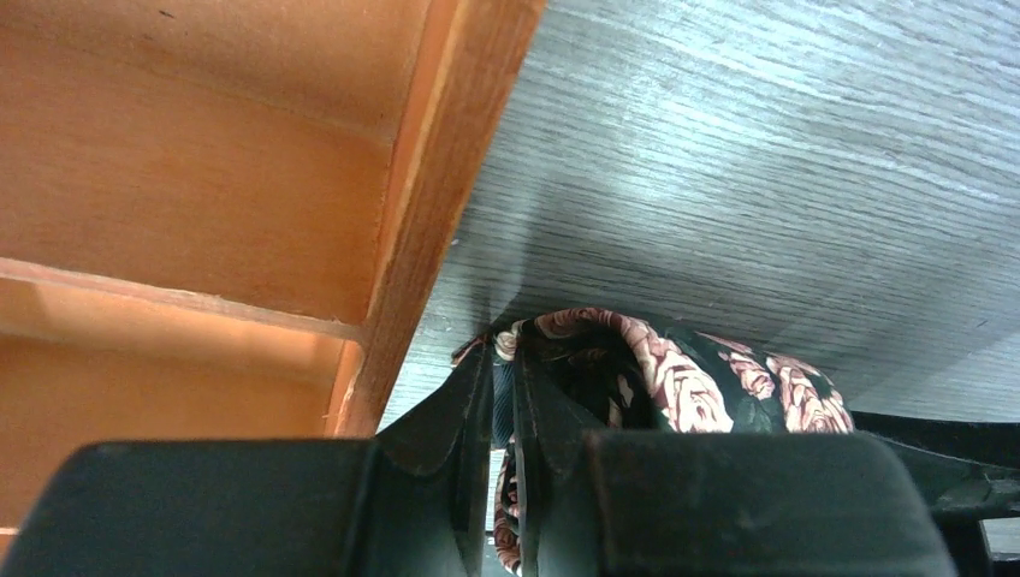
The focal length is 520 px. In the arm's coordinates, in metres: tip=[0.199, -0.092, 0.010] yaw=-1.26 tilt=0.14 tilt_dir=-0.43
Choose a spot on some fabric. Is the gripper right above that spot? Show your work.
Fabric: at (674, 379)
Going straight down, the gripper lands at: (501, 353)
Gap right in the picture ≈ 0.036 m
Gap up in the picture ≈ 0.022 m (as if seen from straight overhead; perspective puts the point's pixel below the landing spot)
Picture right, in the arm's axes = (cos(yaw), sin(yaw)) = (cos(-1.26), sin(-1.26)) = (0.306, -0.952)
Picture up, in the arm's axes = (-sin(yaw), cos(yaw)) = (0.952, 0.306)
Move = gap right × picture right + gap up × picture up = 0.036 × (0.306, -0.952) + 0.022 × (0.952, 0.306) = (0.032, -0.028) m
Target = tip + move = (0.199, -0.092) + (0.032, -0.028) = (0.231, -0.120) m
Length of the move = √(0.032² + (-0.028)²) = 0.043 m
Lined up (within 0.02 m)? 0.043 ≥ 0.02, so no
